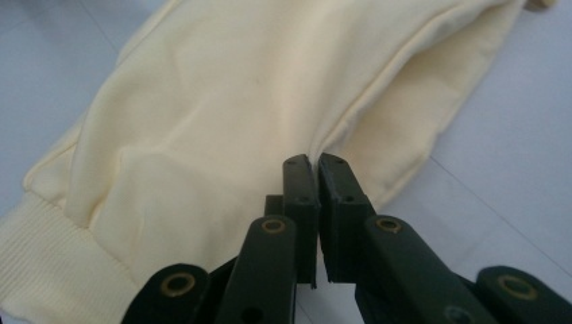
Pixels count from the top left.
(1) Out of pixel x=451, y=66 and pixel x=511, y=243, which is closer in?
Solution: Pixel x=511, y=243
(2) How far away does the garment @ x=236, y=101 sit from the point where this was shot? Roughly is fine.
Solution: ~5 inches
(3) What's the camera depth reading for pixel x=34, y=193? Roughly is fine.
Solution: ~6 inches
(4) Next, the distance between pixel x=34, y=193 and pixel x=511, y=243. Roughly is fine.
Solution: ~9 inches
